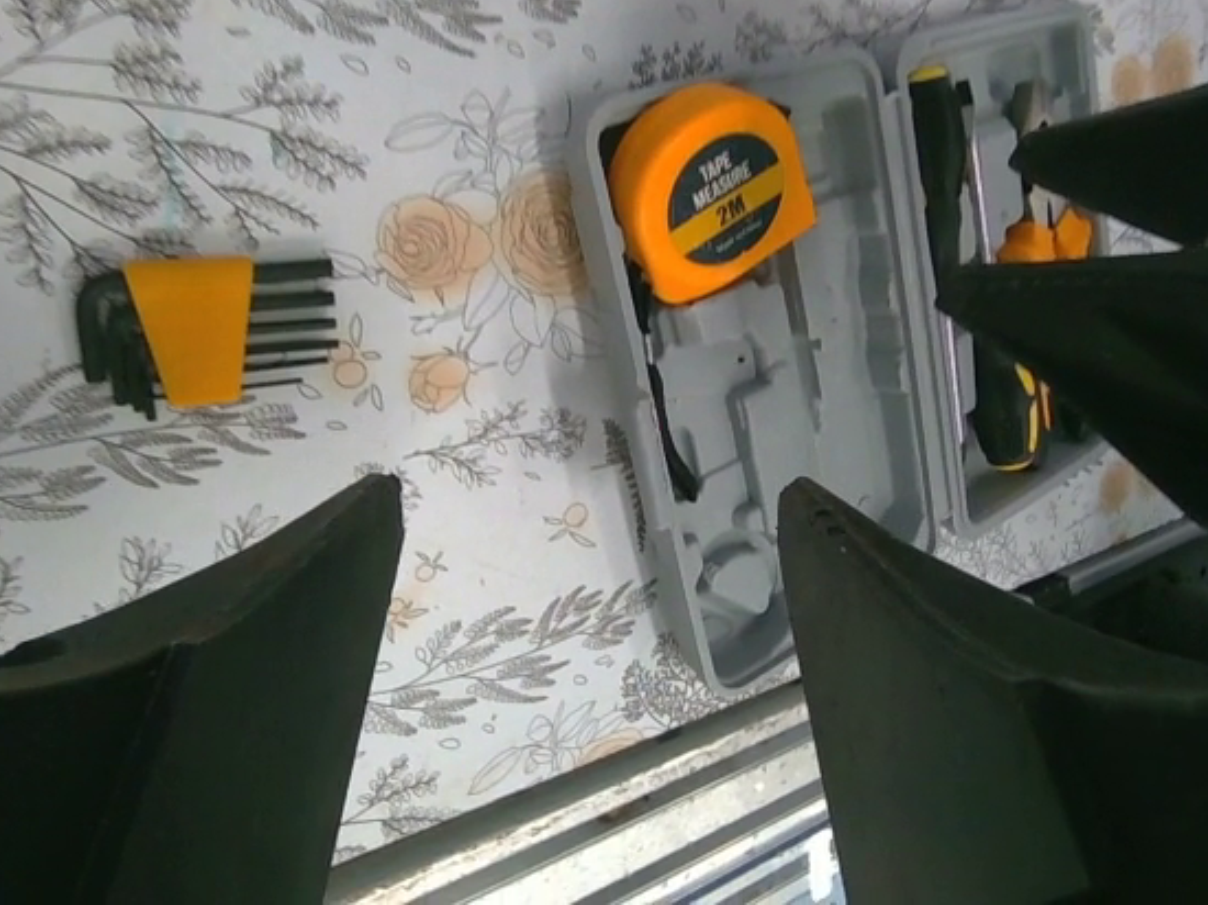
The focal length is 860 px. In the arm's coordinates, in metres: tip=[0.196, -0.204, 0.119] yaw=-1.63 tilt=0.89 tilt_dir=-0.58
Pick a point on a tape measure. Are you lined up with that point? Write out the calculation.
Tape measure: at (706, 181)
Spot straight below the gripper: (388, 408)
Offset right in the image ≈ 0.083 m
Offset up in the image ≈ 0.064 m
Image right, in the arm's axes = (cos(yaw), sin(yaw)) = (cos(-1.63), sin(-1.63)) = (-0.059, -0.998)
Image up, in the arm's axes = (-sin(yaw), cos(yaw)) = (0.998, -0.059)
Move = offset right * image right + offset up * image up = 0.083 * (-0.059, -0.998) + 0.064 * (0.998, -0.059) = (0.059, -0.087) m
Target = tip + move = (0.196, -0.204) + (0.059, -0.087) = (0.255, -0.291) m
Distance to move = sqrt(0.059^2 + (-0.087)^2) = 0.105 m
Lined up (within 0.02 m)? 0.105 >= 0.02, so no
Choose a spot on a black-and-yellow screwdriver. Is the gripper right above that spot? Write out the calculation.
Black-and-yellow screwdriver: at (1009, 431)
Spot straight below the gripper: (388, 408)
Offset right in the image ≈ 0.244 m
Offset up in the image ≈ -0.027 m
Image right, in the arm's axes = (cos(yaw), sin(yaw)) = (cos(-1.63), sin(-1.63)) = (-0.059, -0.998)
Image up, in the arm's axes = (-sin(yaw), cos(yaw)) = (0.998, -0.059)
Move = offset right * image right + offset up * image up = 0.244 * (-0.059, -0.998) + (-0.027) * (0.998, -0.059) = (-0.041, -0.242) m
Target = tip + move = (0.196, -0.204) + (-0.041, -0.242) = (0.155, -0.446) m
Distance to move = sqrt((-0.041)^2 + (-0.242)^2) = 0.245 m
Lined up (within 0.02 m)? 0.245 >= 0.02, so no
